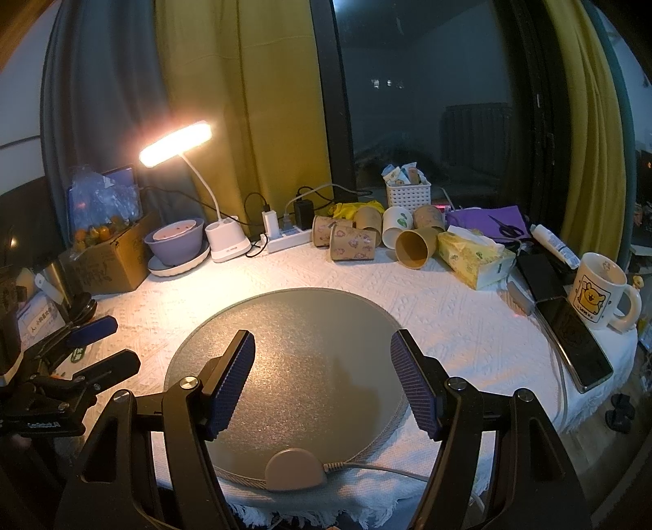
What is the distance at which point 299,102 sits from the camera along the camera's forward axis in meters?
0.478

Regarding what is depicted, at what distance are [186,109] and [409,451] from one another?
0.703m

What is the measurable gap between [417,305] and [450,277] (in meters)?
0.099

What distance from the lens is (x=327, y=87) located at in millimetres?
522

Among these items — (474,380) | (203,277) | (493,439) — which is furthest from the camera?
(203,277)

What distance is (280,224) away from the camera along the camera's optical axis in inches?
24.74

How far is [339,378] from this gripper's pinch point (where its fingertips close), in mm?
151

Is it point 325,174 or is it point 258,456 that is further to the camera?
point 325,174

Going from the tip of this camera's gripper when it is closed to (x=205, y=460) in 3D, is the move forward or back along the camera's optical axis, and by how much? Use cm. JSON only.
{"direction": "back", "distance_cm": 8.5}

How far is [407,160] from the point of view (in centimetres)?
67.6

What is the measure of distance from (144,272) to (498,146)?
1258 mm

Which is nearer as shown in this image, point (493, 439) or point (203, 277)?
point (493, 439)

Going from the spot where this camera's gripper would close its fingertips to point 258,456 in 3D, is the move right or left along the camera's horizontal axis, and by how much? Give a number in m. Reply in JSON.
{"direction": "left", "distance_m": 0.060}

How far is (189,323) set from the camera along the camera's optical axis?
14.60 inches

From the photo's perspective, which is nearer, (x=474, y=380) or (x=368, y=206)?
(x=474, y=380)

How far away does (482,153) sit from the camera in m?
0.720

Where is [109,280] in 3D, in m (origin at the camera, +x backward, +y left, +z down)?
(-0.446, 0.521, 0.033)

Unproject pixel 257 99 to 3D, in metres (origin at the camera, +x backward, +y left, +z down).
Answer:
(-0.466, 0.148, -0.380)

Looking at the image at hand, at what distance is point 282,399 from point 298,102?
565mm

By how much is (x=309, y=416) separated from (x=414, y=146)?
73.5 cm

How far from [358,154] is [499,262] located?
0.472 meters

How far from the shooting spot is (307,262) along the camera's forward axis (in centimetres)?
51.2

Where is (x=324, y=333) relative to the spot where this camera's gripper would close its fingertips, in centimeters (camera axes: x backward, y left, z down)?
(-19.3, -0.1, 5.1)

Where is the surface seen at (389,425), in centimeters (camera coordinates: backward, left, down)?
(-19.5, -6.2, 14.8)

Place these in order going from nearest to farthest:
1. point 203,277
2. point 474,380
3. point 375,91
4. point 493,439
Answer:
point 493,439, point 474,380, point 203,277, point 375,91

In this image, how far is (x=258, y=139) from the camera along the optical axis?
1.711 ft

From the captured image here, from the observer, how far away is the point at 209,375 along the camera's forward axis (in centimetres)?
8.0
